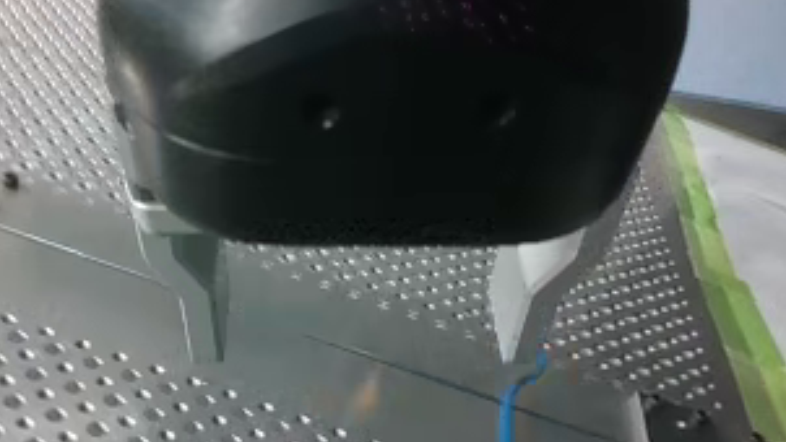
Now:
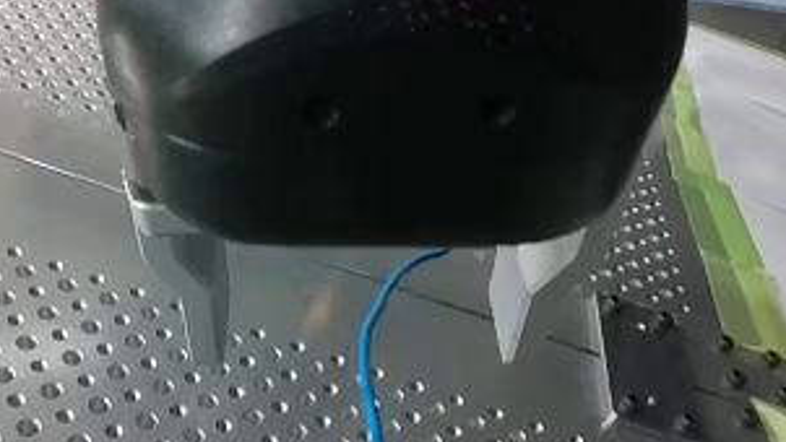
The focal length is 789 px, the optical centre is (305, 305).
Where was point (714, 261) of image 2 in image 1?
[739, 359]
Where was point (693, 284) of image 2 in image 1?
[722, 382]
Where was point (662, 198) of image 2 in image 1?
[688, 297]
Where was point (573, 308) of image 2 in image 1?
[615, 404]
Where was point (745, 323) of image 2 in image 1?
[772, 421]
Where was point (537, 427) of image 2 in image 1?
out of view
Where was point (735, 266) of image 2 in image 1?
[759, 364]
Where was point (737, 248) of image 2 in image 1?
[759, 346]
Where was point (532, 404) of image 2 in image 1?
out of view
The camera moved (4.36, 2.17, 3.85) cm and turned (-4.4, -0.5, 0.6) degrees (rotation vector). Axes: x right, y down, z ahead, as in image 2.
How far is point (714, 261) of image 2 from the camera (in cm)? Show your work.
Same point in image 1: (739, 359)
Lens distortion: small
Without the rotation = (739, 359) rotated by (4.4, 0.5, -0.6) degrees = (747, 294)
Parallax in x = 747 - 714 = 33 px
Pixels from centre = 747 - 305 = 442 px
Depth = (focal length * move right - pixels from centre * move ahead) / parallax = (789 * 4.36 - 442 * 3.85) / 33 = (3440.04 - 1701.7) / 33 = 1738.34 / 33 = 52.7 cm
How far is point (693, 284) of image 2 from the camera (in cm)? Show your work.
Same point in image 1: (722, 382)
Lens distortion: small
Without the rotation = (722, 382) rotated by (4.4, 0.5, -0.6) degrees = (729, 317)
Parallax in x = 729 - 693 = 36 px
Pixels from centre = 729 - 305 = 424 px
Depth = (focal length * move right - pixels from centre * move ahead) / parallax = (789 * 4.36 - 424 * 3.85) / 36 = (3440.04 - 1632.4) / 36 = 1807.64 / 36 = 50.2 cm
